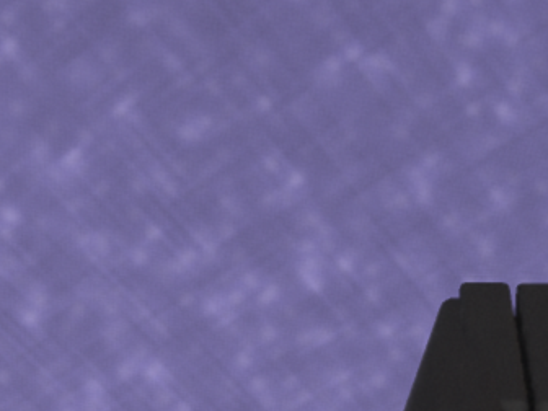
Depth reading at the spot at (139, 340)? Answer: 0.287 meters
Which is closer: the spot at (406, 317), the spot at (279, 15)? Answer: the spot at (279, 15)
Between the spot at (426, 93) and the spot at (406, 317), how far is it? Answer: 0.075 meters
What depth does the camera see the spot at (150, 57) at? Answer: 0.243 meters
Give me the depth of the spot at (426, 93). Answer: 0.232 meters
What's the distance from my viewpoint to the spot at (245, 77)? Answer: 0.240 meters
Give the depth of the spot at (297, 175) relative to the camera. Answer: 0.250 meters
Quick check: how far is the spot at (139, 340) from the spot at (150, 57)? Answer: 0.097 meters
